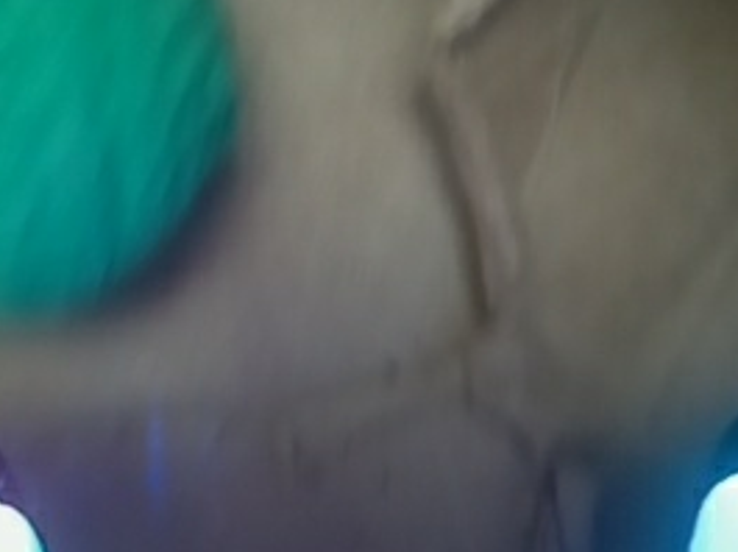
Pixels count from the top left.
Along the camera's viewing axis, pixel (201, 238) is ten centimetres out.
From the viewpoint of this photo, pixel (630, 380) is ten centimetres away.
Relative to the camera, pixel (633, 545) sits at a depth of ten centimetres.
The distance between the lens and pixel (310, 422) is ten centimetres.
